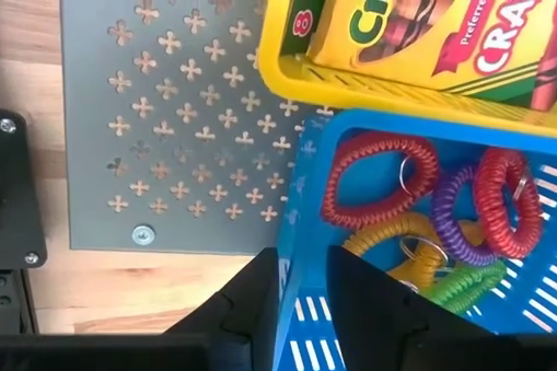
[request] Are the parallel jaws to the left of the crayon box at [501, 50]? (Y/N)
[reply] Y
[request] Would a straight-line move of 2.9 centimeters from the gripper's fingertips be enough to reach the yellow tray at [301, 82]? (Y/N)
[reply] N
